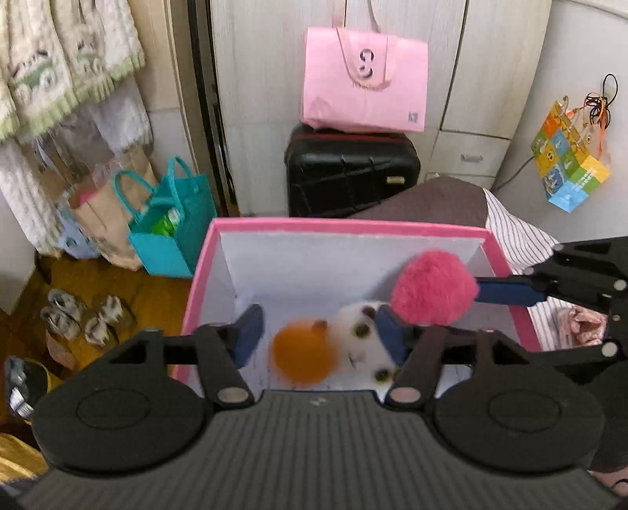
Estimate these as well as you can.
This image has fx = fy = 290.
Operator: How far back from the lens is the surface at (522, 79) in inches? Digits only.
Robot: 27.7
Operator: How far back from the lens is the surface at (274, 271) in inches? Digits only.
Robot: 8.8
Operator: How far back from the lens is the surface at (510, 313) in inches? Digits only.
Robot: 6.5
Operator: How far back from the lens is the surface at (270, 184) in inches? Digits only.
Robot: 39.5
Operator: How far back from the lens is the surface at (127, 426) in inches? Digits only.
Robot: 1.6
